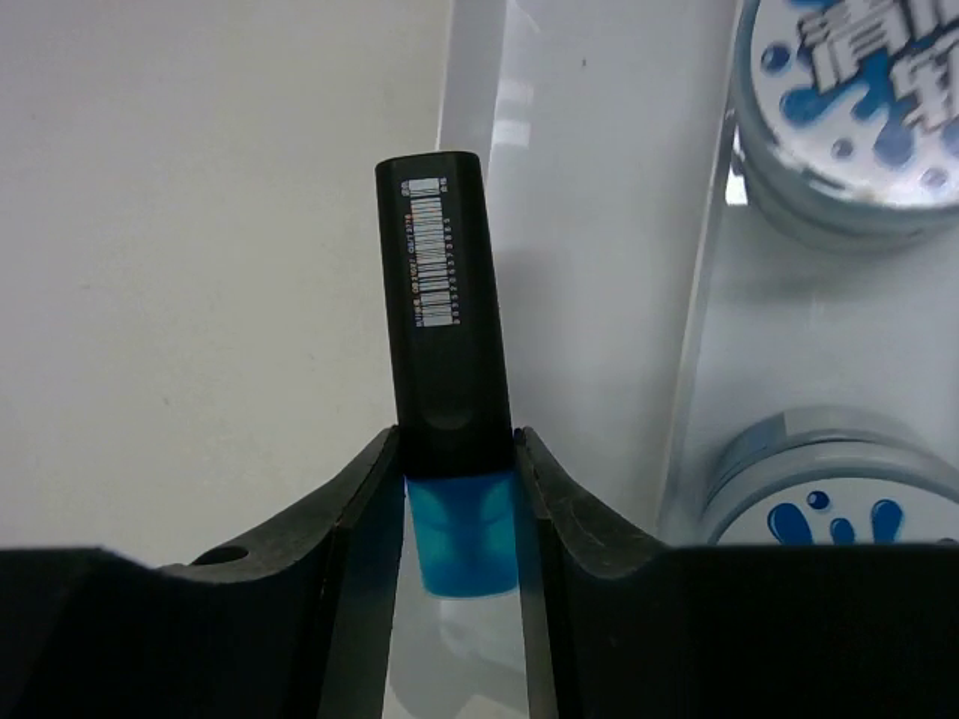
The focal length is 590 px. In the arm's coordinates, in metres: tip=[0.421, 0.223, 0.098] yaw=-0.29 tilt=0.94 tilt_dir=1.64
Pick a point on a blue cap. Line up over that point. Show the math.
Blue cap: pixel (465, 531)
Spot straight below the gripper: (461, 440)
Offset right in the picture ≈ 0.005 m
Offset up in the picture ≈ -0.020 m
Picture right, in the arm's axes = (cos(yaw), sin(yaw)) = (cos(-0.29), sin(-0.29)) = (0.958, -0.286)
Picture up, in the arm's axes = (-sin(yaw), cos(yaw)) = (0.286, 0.958)
Move = offset right · picture right + offset up · picture up = 0.005 · (0.958, -0.286) + (-0.020) · (0.286, 0.958) = (-0.001, -0.021) m
New position = tip + move = (0.421, 0.223) + (-0.001, -0.021) = (0.420, 0.202) m
Length of the move = √((-0.001)² + (-0.021)²) = 0.021 m
Lined up before moving (within 0.02 m)? 0.021 ≥ 0.02, so no
